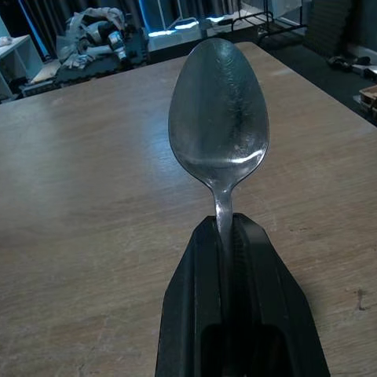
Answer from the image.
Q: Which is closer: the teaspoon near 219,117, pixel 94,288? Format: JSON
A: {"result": "teaspoon near 219,117"}
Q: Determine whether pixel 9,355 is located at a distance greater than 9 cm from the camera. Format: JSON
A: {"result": true}
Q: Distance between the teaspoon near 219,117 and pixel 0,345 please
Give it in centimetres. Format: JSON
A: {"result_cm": 17.5}
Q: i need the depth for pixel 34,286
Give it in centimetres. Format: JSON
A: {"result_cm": 21.4}
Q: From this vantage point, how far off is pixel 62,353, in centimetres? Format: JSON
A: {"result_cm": 17.1}
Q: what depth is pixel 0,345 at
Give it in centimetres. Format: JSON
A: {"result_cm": 18.4}
